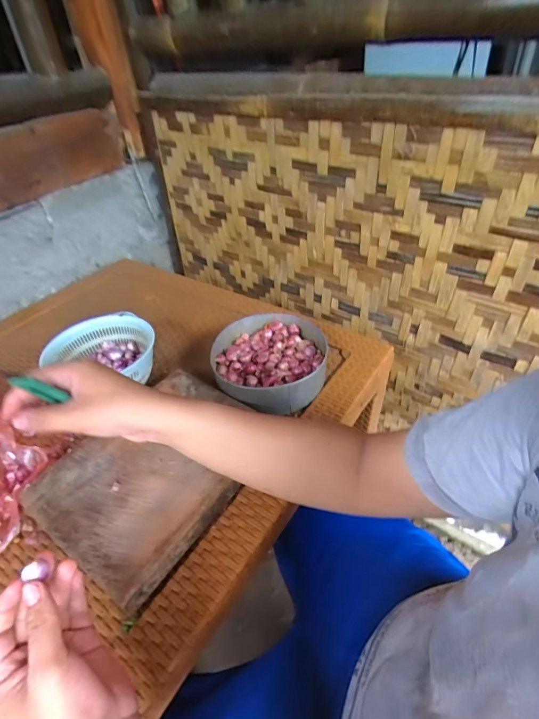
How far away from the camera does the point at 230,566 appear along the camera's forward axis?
44.5 centimetres

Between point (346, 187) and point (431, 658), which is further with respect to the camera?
point (346, 187)

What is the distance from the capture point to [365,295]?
34.05 inches

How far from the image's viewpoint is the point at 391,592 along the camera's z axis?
1.649 ft

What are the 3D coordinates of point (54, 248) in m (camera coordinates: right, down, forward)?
(-0.554, -0.285, 0.986)

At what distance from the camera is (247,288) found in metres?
1.100

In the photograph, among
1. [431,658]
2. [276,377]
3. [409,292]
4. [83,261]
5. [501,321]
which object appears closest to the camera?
[431,658]

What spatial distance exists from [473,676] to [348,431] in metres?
0.234

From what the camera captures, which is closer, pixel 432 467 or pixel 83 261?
pixel 432 467

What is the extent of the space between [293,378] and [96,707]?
45.0 cm

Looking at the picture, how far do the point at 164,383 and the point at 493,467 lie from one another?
49.3 cm

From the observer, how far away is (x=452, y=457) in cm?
34.6

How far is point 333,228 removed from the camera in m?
0.816

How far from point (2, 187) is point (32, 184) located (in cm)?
6.7

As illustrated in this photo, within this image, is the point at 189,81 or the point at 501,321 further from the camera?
the point at 189,81

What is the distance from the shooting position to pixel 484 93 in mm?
575

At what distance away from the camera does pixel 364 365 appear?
0.692 meters

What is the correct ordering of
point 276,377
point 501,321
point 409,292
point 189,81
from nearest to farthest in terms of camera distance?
point 276,377, point 501,321, point 409,292, point 189,81

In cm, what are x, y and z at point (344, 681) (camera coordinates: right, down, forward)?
(8.6, 37.1, 44.0)

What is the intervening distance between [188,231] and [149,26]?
0.453 m

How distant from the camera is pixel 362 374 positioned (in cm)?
66.9

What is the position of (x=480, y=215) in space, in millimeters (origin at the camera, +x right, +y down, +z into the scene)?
(350, -239, 637)

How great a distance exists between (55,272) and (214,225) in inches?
17.10
